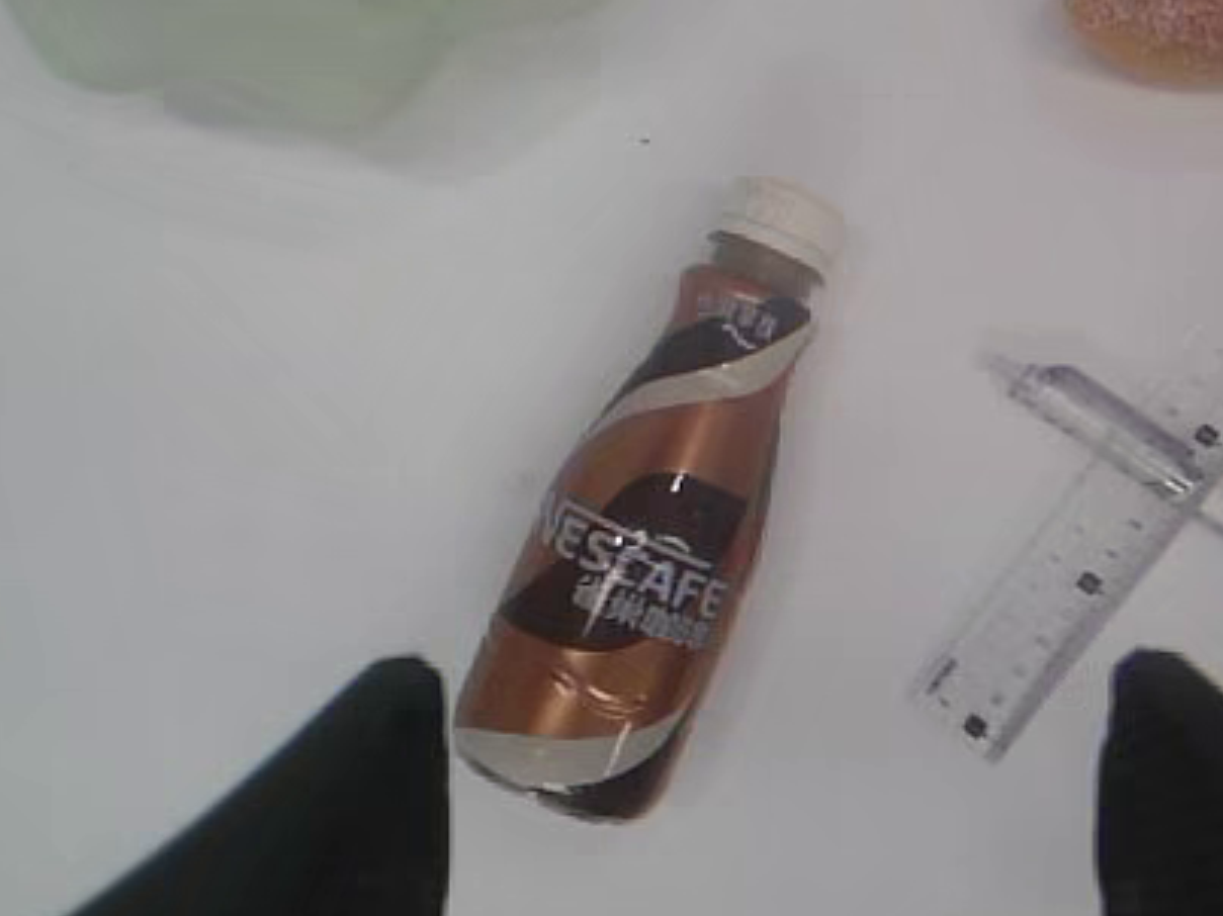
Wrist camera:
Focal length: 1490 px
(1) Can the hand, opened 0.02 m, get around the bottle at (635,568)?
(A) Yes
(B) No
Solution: (B)
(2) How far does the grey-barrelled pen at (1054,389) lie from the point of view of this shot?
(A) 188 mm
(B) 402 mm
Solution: (B)
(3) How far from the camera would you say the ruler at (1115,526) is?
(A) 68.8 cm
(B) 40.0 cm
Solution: (B)
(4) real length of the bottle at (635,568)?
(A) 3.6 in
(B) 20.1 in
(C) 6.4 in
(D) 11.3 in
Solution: (C)
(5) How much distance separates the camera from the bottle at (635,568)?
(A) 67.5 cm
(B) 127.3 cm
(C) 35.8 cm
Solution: (C)
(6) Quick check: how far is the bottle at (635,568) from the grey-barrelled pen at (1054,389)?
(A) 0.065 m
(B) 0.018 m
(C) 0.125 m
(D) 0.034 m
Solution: (C)
